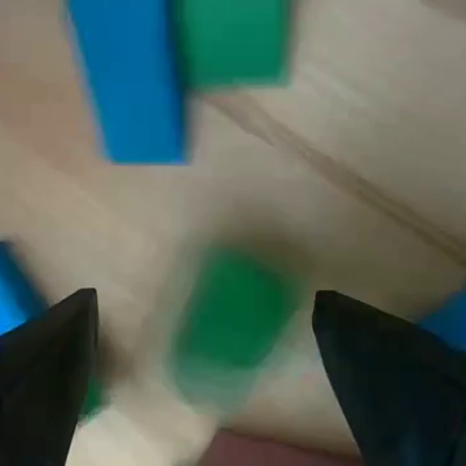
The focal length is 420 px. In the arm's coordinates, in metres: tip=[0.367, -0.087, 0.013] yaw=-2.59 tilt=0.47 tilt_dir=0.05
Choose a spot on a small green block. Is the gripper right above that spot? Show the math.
Small green block: pixel (233, 312)
Going straight down, the gripper lands at: (225, 300)
Error right in the picture ≈ 0.002 m
Error up in the picture ≈ -0.004 m
Picture right, in the arm's axes = (cos(yaw), sin(yaw)) = (cos(-2.59), sin(-2.59)) = (-0.852, -0.524)
Picture up, in the arm's axes = (-sin(yaw), cos(yaw)) = (0.524, -0.852)
Move = error right × picture right + error up × picture up = 0.002 × (-0.852, -0.524) + (-0.004) × (0.524, -0.852) = (-0.004, 0.002) m
Target = tip + move = (0.367, -0.087) + (-0.004, 0.002) = (0.363, -0.085) m
Length of the move = √((-0.004)² + 0.002²) = 0.004 m
Lined up (within 0.02 m)? 0.004 < 0.02, so yes
